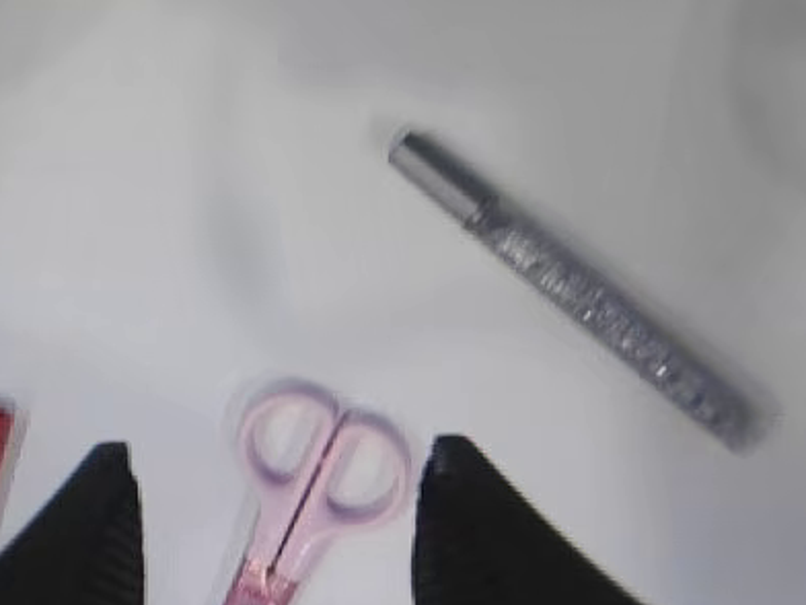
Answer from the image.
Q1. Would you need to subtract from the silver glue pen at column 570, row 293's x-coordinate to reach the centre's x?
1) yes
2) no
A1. 1)

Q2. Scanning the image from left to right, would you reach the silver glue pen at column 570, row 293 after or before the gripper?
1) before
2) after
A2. 2)

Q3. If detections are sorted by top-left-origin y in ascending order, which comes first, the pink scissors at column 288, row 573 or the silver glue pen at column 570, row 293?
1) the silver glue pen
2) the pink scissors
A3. 1)

